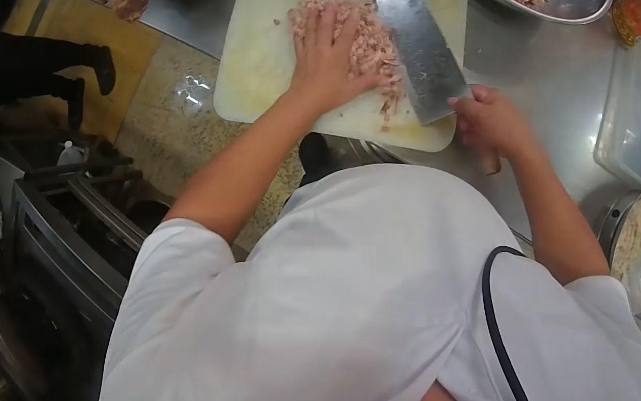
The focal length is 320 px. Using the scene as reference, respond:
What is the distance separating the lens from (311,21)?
1.391ft

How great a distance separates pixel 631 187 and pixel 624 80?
0.780 ft

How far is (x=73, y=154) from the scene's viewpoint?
3.404 feet

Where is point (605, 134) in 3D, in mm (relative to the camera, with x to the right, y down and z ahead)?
(575, -126, 436)

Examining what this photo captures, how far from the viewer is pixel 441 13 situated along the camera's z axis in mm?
421

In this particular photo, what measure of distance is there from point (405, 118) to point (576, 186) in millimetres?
384

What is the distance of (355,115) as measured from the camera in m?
0.471

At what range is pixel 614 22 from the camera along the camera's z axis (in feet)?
1.270

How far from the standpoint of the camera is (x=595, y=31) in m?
0.406

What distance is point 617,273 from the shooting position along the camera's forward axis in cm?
45.9

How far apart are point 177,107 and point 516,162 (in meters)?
1.489

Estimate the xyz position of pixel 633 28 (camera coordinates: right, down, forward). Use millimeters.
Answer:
(655, -355, 336)

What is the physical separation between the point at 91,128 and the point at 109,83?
27.7 centimetres

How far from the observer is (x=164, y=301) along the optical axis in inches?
8.28

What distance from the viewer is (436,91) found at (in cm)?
43.6

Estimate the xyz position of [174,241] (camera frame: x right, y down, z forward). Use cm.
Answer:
(-13.7, 3.9, 27.3)
